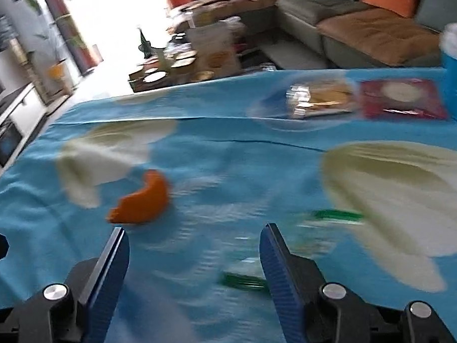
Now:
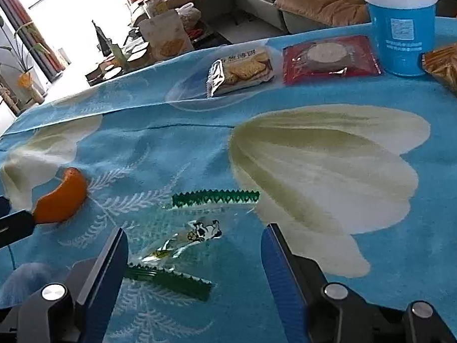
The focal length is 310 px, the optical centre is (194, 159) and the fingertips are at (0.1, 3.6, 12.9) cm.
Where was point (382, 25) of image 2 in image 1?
[454, 76]
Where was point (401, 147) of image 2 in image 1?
out of view
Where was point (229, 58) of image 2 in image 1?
[311, 84]
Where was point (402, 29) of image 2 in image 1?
out of view
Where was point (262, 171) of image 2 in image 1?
[354, 195]
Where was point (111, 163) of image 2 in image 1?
[195, 170]
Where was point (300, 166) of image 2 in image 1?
[387, 194]
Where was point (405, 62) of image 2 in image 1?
out of view
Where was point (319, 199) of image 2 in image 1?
[405, 225]
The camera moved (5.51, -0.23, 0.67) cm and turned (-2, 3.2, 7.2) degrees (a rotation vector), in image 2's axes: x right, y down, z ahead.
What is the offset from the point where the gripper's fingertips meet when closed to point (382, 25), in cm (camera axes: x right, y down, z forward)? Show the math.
In image 1: (454, 76)
Lens distortion: too large to triangulate
Depth ≈ 17.4 cm
Right of the camera ≈ 13.3 cm
Down from the camera ≈ -9.4 cm
From the fingertips = (right, down, depth) - fingertips = (13.3, -9.4, 17.4) - (0.1, 3.6, 12.9) = (13.2, -13.0, 4.5) cm
Between the fingers? no
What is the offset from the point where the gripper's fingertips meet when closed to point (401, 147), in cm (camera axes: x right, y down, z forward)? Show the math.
In image 1: out of view, so can't triangulate
Depth ≈ 14.8 cm
Right of the camera ≈ 11.9 cm
Down from the camera ≈ -0.7 cm
From the fingertips = (right, down, depth) - fingertips = (11.9, -0.7, 14.8) - (0.1, 3.6, 12.9) = (11.8, -4.3, 1.9) cm
Between the fingers? no
